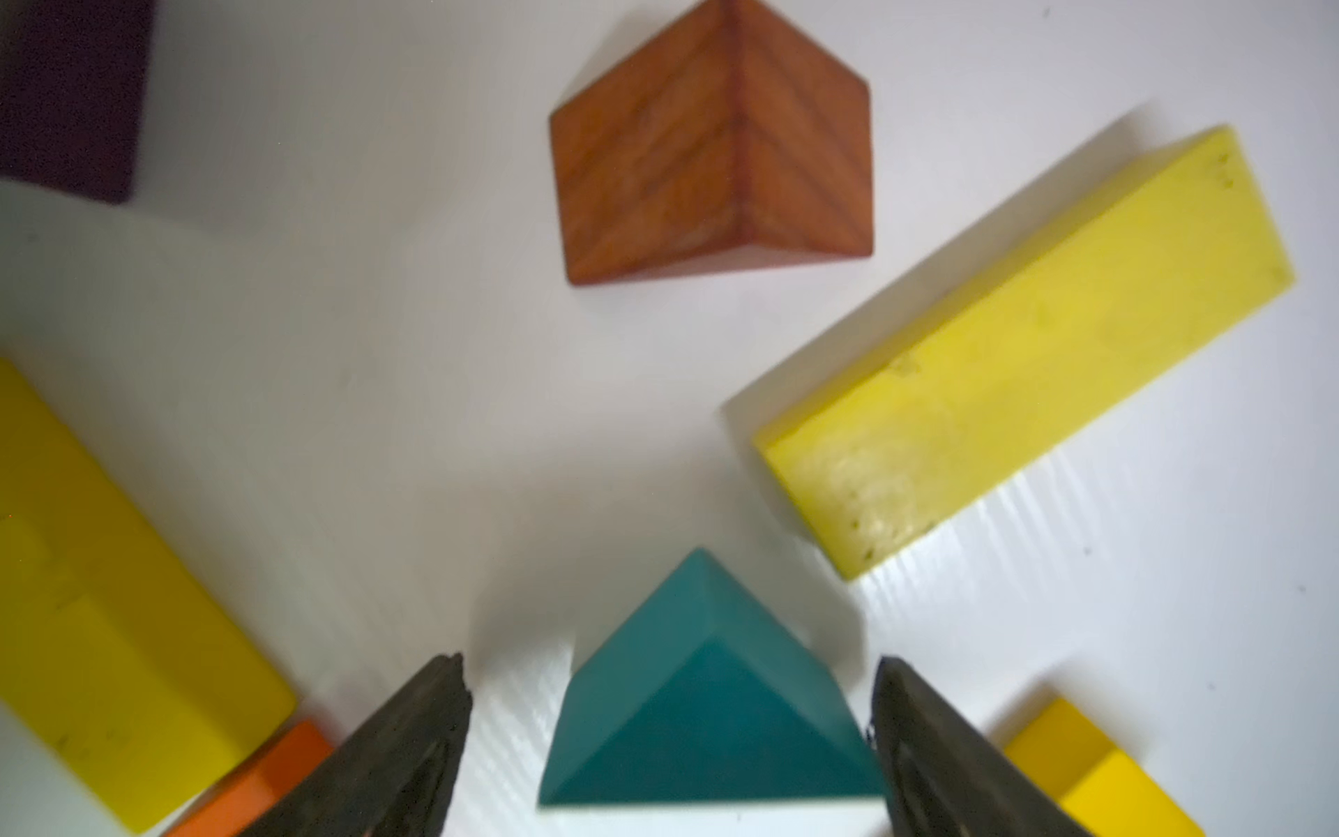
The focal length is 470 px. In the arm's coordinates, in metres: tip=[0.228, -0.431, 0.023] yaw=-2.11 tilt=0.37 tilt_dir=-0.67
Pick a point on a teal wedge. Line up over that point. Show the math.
Teal wedge: pixel (709, 716)
Where the gripper would land: (669, 681)
Gap right in the picture ~ 0.005 m
Gap up in the picture ~ 0.010 m, after correcting for the viewing angle (in raw pixels, the point is below the landing spot)
Picture right, in the arm's axes = (cos(yaw), sin(yaw)) = (cos(-2.11), sin(-2.11)) = (-0.513, -0.858)
Picture up, in the arm's axes = (-sin(yaw), cos(yaw)) = (0.858, -0.513)
Move = gap right * picture right + gap up * picture up = 0.005 * (-0.513, -0.858) + 0.010 * (0.858, -0.513) = (0.006, -0.009) m
Target = tip + move = (0.228, -0.431) + (0.006, -0.009) = (0.234, -0.440) m
Length of the move = sqrt(0.006**2 + (-0.009)**2) = 0.011 m
Lined up before the move (within 0.02 m)? 0.011 < 0.02, so yes
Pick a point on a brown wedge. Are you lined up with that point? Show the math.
Brown wedge: pixel (709, 144)
Where the gripper would land: (669, 681)
Gap right in the picture ~ 0.005 m
Gap up in the picture ~ 0.088 m
Picture right, in the arm's axes = (cos(yaw), sin(yaw)) = (cos(-2.11), sin(-2.11)) = (-0.513, -0.858)
Picture up, in the arm's axes = (-sin(yaw), cos(yaw)) = (0.858, -0.513)
Move = gap right * picture right + gap up * picture up = 0.005 * (-0.513, -0.858) + 0.088 * (0.858, -0.513) = (0.073, -0.049) m
Target = tip + move = (0.228, -0.431) + (0.073, -0.049) = (0.301, -0.480) m
Length of the move = sqrt(0.073**2 + (-0.049)**2) = 0.088 m
Lined up (within 0.02 m)? 0.088 >= 0.02, so no
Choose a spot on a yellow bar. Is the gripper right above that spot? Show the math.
Yellow bar: pixel (1030, 347)
Where the gripper would land: (669, 681)
Gap right in the picture ~ 0.061 m
Gap up in the picture ~ 0.062 m
Picture right, in the arm's axes = (cos(yaw), sin(yaw)) = (cos(-2.11), sin(-2.11)) = (-0.513, -0.858)
Picture up, in the arm's axes = (-sin(yaw), cos(yaw)) = (0.858, -0.513)
Move = gap right * picture right + gap up * picture up = 0.061 * (-0.513, -0.858) + 0.062 * (0.858, -0.513) = (0.022, -0.084) m
Target = tip + move = (0.228, -0.431) + (0.022, -0.084) = (0.250, -0.515) m
Length of the move = sqrt(0.022**2 + (-0.084)**2) = 0.087 m
Lined up (within 0.02 m)? 0.087 >= 0.02, so no
